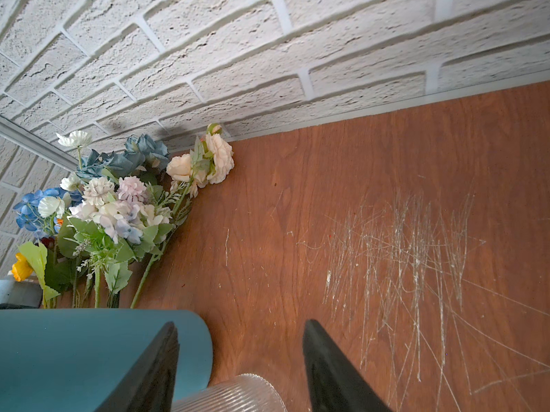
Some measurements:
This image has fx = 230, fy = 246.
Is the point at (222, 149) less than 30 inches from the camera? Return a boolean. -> True
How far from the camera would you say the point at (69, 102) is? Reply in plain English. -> The picture puts the point at (69, 102) at a depth of 17.0 inches.
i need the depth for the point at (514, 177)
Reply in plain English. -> The range from the camera to the point at (514, 177) is 9.5 inches.
